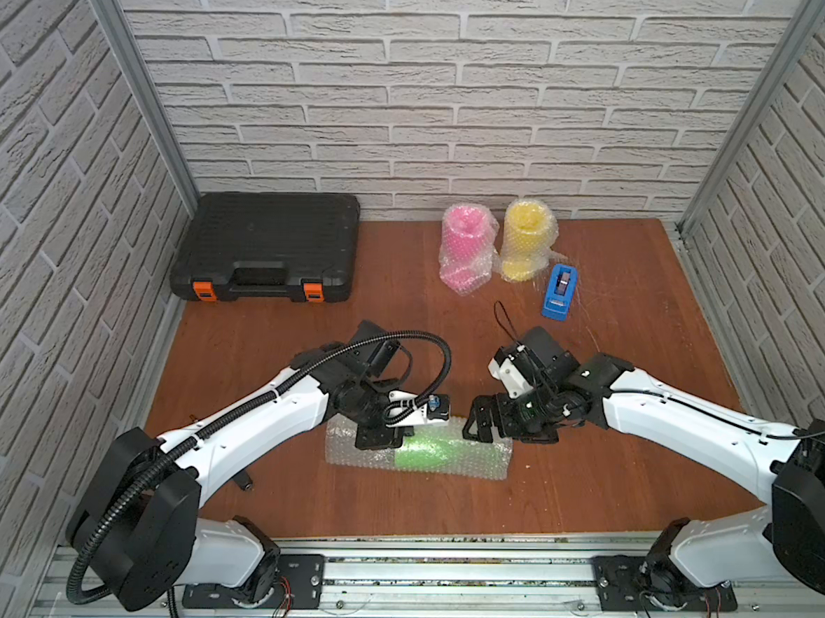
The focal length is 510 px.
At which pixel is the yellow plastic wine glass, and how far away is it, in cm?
(527, 224), 105.6 cm
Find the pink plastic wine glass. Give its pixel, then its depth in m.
(467, 233), 0.979 m
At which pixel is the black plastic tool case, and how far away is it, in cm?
(247, 243), 110.5 cm
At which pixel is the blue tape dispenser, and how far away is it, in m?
(559, 297), 1.052 m
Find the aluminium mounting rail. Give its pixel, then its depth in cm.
(464, 599), 74.8 cm
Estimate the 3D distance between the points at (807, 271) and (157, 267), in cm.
123.4
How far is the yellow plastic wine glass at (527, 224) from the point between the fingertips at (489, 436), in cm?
44.9
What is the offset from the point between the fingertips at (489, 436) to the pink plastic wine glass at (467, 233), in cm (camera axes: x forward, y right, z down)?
15.6, -2.1, -34.2
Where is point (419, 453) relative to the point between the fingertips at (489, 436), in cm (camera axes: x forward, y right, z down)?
-0.9, -11.3, 2.5
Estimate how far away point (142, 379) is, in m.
1.013
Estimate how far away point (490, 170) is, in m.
1.155
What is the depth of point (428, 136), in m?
1.083
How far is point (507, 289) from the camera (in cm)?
111.1
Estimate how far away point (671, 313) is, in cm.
107.1
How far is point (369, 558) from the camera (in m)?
0.786
